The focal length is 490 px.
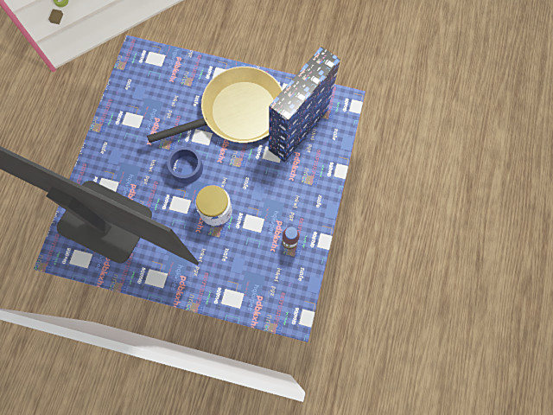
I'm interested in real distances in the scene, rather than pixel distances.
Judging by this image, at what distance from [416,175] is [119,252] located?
126.3cm

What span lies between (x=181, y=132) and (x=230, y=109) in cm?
16.6

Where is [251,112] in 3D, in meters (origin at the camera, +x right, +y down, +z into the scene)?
(-0.075, -0.278, 1.423)

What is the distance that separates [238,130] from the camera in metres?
1.41

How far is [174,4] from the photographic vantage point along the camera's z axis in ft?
7.32

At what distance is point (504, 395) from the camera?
179.0 centimetres

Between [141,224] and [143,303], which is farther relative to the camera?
[143,303]

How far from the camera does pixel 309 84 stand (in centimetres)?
115.5

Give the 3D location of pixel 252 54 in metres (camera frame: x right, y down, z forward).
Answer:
(-0.106, -0.682, 2.169)

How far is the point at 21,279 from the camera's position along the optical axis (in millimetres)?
1876

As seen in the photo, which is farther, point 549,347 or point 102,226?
point 549,347

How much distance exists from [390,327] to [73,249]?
1.18 meters

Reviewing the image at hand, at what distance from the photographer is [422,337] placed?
72.54 inches

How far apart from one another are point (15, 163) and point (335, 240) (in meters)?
1.24

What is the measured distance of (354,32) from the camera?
2211mm

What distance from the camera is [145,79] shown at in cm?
145.2

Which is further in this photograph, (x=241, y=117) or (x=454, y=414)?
(x=454, y=414)
